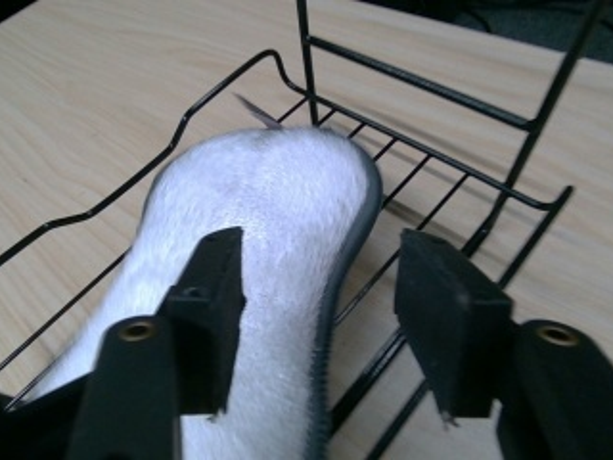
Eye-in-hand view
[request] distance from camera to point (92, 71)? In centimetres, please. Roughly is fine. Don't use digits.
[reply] Thirty-one centimetres.
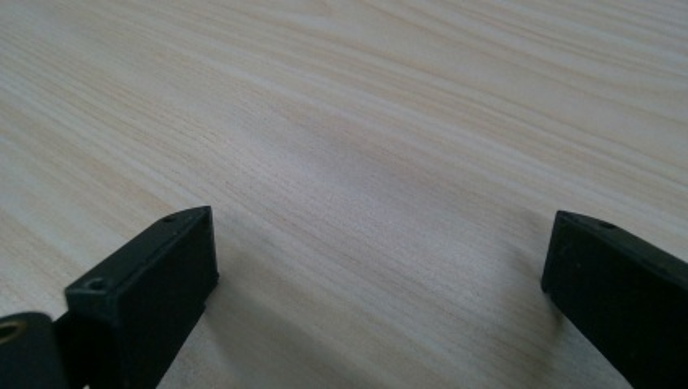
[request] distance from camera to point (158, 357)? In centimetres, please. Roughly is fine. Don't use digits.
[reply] Six centimetres.
